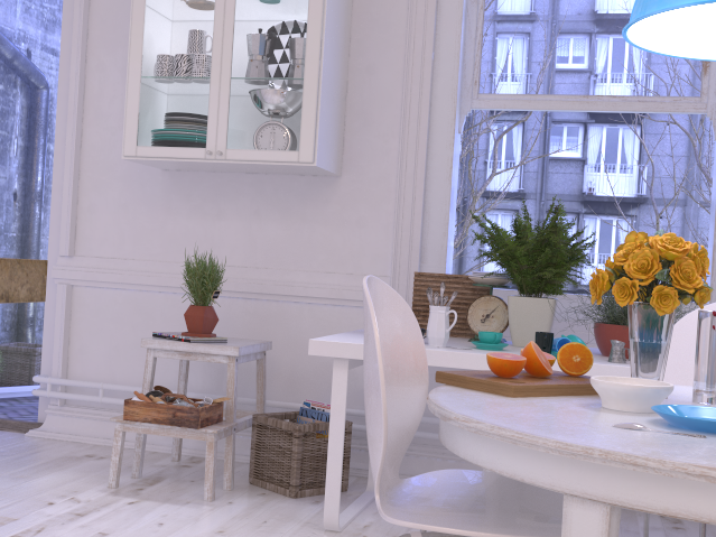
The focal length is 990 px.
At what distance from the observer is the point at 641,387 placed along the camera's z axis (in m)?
1.77

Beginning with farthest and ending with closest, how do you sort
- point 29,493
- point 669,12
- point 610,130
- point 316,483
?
point 610,130 > point 316,483 > point 29,493 > point 669,12

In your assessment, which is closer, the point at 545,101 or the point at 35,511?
the point at 35,511

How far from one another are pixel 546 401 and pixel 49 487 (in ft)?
7.44

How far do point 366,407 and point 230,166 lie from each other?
96.1 inches

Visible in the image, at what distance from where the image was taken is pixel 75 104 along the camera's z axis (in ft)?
14.6

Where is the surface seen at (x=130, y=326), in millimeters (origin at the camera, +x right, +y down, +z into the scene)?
(-1017, 261, 4400)

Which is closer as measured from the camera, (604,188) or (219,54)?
(219,54)

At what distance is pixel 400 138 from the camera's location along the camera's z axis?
411 centimetres

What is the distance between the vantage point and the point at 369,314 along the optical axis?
5.59 feet

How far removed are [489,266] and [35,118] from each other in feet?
11.4

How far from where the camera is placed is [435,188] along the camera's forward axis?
413cm

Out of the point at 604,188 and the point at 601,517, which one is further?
the point at 604,188

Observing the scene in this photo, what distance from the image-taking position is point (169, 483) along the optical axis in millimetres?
3704

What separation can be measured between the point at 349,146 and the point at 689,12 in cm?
196

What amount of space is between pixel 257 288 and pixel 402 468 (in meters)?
0.97

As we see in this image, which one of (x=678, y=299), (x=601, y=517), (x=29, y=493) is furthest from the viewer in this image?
(x=29, y=493)

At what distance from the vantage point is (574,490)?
4.67 ft

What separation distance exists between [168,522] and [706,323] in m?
1.87

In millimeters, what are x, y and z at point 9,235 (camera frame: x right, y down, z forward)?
(-1897, -177, 5338)

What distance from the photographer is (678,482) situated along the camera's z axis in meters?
1.34

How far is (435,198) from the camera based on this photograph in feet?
13.5

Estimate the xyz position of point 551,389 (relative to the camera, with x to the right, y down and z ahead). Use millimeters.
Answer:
(377, 236, 1954)
